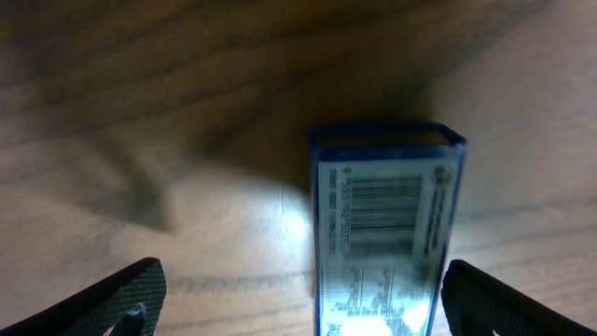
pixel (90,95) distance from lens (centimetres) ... 8.7
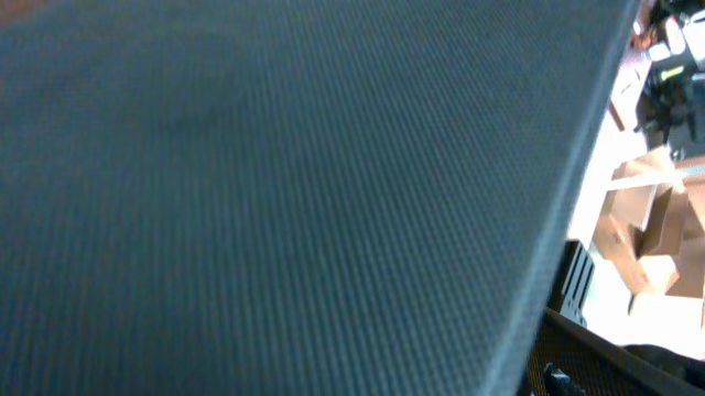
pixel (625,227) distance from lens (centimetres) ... 221.4
